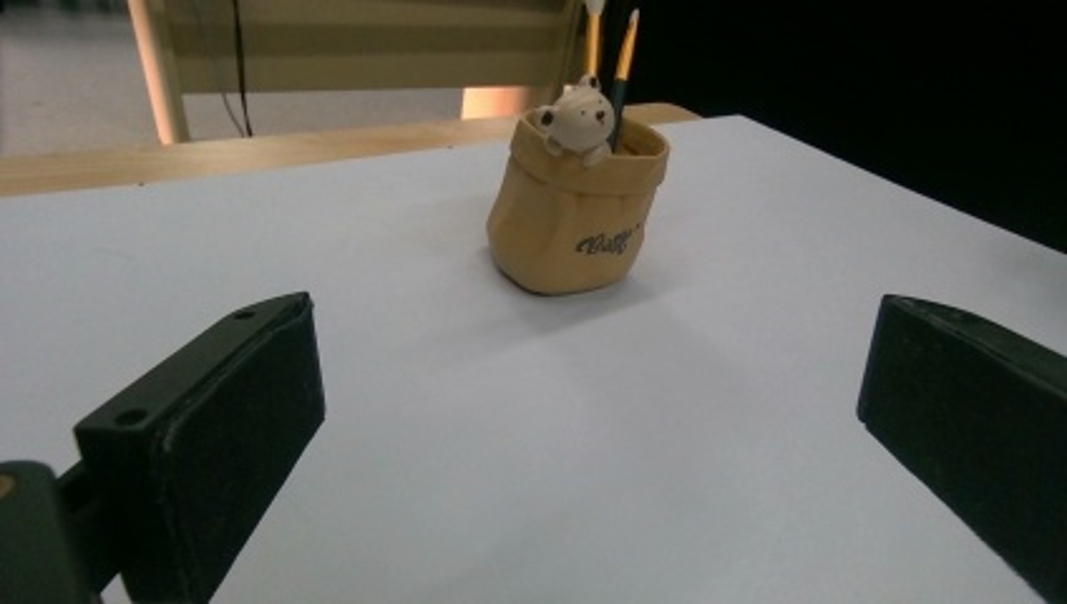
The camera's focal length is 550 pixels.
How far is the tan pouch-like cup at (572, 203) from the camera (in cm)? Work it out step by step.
Actual size: about 7.4 cm
Endpoints: (504, 183), (644, 224)
Apparent size = sqrt((644 - 504)^2 + (224 - 183)^2) = 146 px
Distance from the camera = focal length * actual size / apparent size = 550 * 7.4 / 146 = 27.9 cm
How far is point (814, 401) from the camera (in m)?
0.256
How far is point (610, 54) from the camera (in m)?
1.548
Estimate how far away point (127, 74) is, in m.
2.228
